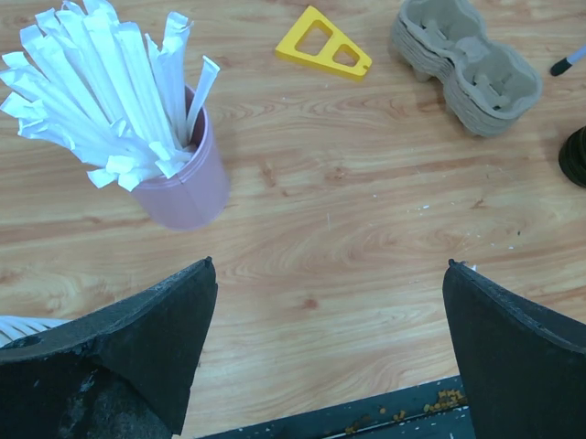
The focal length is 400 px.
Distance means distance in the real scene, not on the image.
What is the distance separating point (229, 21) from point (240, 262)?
35.3 centimetres

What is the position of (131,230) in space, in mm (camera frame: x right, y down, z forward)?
(-189, 12, 486)

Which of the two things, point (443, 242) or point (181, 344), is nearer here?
point (181, 344)

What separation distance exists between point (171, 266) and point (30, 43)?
260 mm

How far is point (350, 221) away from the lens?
50.0cm

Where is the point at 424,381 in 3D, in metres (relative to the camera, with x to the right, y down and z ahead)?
(0.153, 0.190, 0.445)

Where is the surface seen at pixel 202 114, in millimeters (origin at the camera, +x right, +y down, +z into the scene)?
(-82, -97, 377)

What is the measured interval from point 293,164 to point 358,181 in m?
0.09

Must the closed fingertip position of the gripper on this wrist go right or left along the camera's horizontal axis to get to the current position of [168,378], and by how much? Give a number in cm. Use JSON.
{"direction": "left", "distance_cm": 4.7}

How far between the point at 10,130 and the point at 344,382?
506 mm

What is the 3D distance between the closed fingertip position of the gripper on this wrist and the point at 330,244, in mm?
343

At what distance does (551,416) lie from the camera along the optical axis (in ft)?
0.24

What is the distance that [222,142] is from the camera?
0.53 meters

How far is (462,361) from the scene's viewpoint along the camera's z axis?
0.399 ft

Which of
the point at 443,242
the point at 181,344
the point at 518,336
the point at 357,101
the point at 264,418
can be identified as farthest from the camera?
the point at 357,101

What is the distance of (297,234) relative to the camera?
492mm

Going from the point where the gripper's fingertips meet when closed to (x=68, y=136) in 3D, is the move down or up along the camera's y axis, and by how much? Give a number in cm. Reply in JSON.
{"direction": "up", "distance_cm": 7.3}

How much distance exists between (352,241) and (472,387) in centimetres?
38.0

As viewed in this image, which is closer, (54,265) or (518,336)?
(518,336)

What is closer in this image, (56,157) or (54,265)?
(54,265)

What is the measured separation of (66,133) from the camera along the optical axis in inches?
11.13

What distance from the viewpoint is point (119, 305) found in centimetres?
10.3

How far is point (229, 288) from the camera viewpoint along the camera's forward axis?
470 mm

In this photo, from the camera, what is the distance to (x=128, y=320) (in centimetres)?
9.2

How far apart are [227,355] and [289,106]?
328 mm

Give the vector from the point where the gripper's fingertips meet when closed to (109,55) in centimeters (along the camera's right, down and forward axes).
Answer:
(-14.9, -14.1, 16.0)

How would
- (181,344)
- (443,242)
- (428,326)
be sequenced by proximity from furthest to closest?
(443,242) > (428,326) > (181,344)
